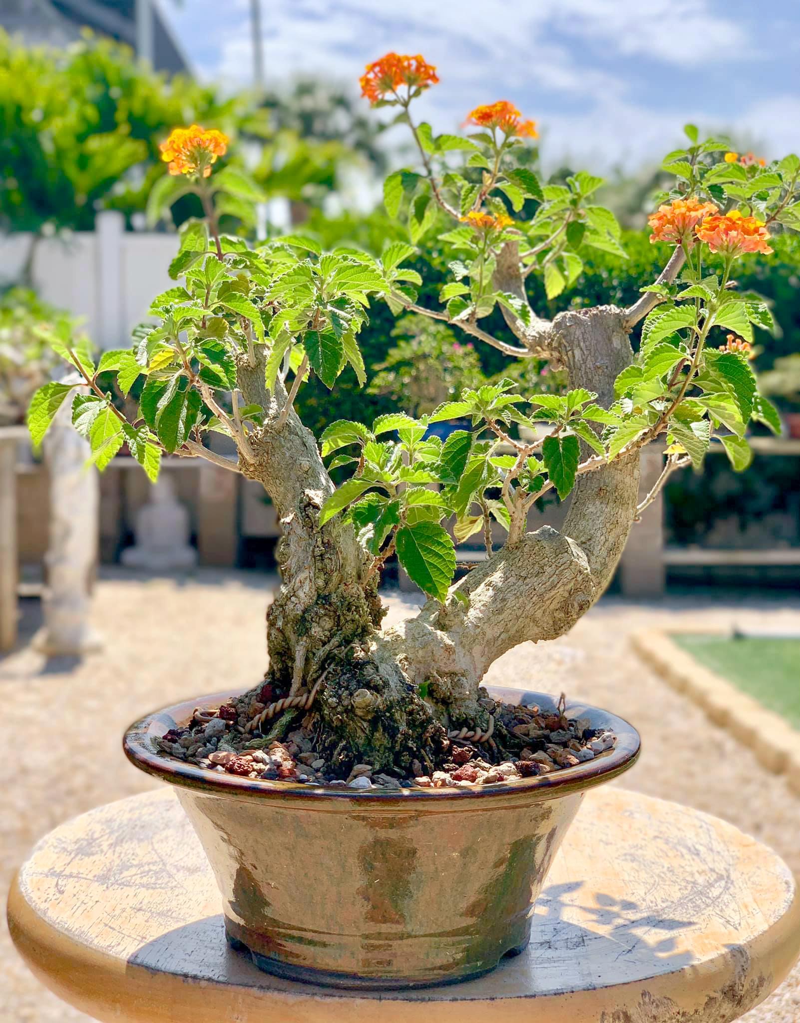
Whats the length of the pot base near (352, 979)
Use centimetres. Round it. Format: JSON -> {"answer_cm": 17}
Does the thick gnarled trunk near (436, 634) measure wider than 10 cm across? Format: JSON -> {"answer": true}
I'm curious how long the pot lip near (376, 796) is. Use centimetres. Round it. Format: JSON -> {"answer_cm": 29}
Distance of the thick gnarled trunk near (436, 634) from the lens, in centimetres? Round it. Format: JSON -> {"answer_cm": 105}
